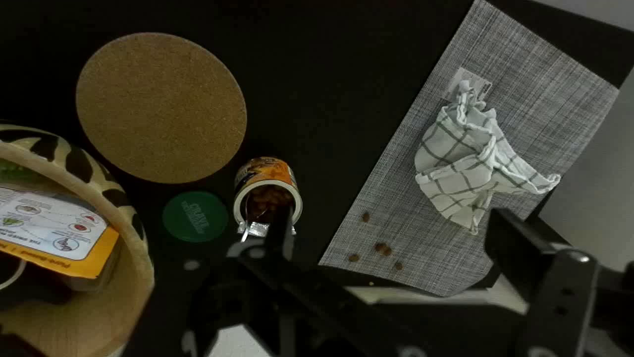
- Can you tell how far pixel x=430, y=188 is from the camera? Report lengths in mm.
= 502
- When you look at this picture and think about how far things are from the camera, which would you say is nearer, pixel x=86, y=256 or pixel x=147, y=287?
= pixel x=86, y=256
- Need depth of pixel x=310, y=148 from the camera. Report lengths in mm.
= 487
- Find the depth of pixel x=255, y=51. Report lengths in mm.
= 410
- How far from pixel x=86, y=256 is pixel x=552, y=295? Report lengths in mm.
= 266
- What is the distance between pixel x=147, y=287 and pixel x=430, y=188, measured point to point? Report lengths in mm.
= 367
